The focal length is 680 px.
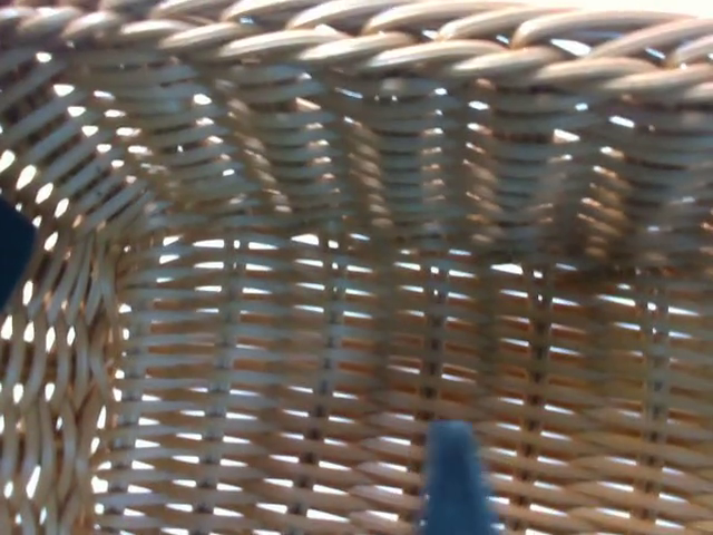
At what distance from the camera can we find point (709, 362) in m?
0.17

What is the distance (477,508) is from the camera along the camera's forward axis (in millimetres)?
91

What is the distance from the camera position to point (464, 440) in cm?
10.5

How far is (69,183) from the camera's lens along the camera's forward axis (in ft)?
0.51

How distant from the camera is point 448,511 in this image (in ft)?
0.29

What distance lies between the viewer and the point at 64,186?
0.15 meters

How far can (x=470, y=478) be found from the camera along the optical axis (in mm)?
97

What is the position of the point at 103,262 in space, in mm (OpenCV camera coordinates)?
(-65, -6, 177)

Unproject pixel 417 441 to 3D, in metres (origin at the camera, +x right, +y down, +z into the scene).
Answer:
(0.016, 0.040, 0.174)

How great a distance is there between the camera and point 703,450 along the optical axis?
6.54 inches

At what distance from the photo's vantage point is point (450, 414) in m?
0.17
